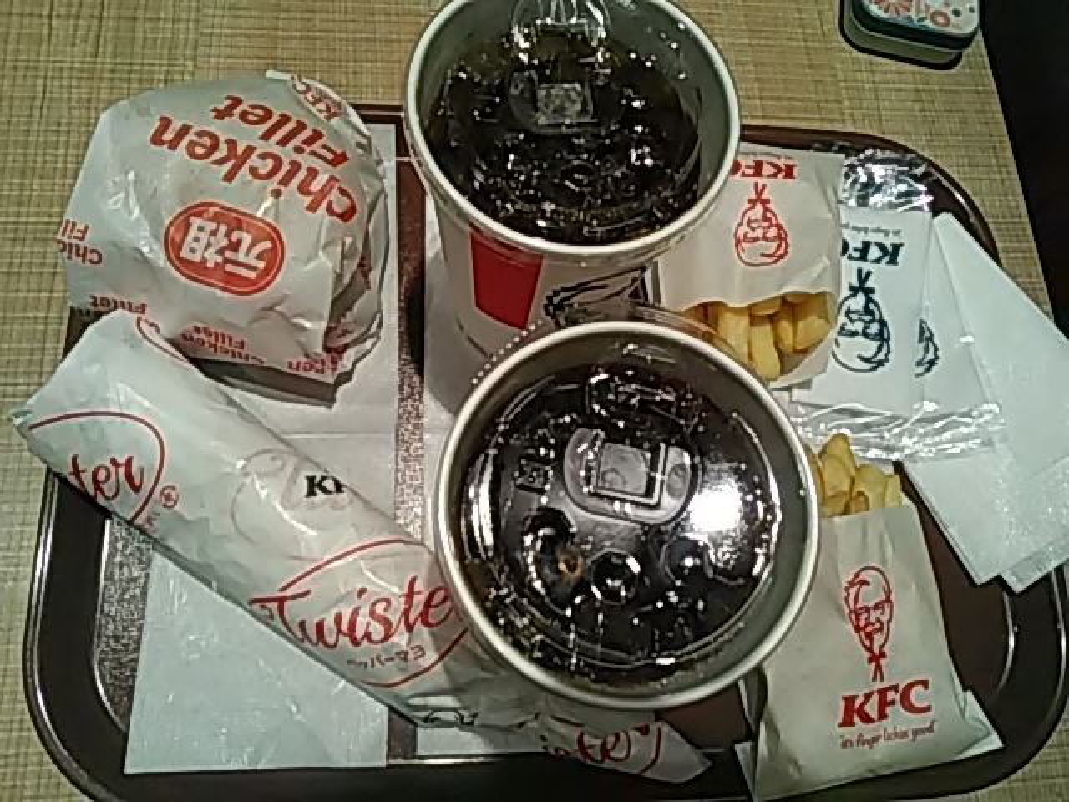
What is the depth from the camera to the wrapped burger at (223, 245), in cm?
31.5
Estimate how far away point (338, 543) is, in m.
0.26
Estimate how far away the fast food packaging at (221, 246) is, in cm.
31.5
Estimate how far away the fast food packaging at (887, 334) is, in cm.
36.9
